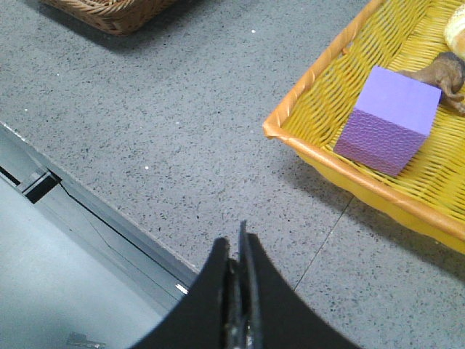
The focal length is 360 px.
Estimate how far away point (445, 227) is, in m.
0.234
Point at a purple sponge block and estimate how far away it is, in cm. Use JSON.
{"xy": [391, 119], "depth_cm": 28.3}
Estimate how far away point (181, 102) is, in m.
0.401
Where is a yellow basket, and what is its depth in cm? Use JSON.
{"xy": [396, 34], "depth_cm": 42.2}
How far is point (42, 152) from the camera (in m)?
0.365
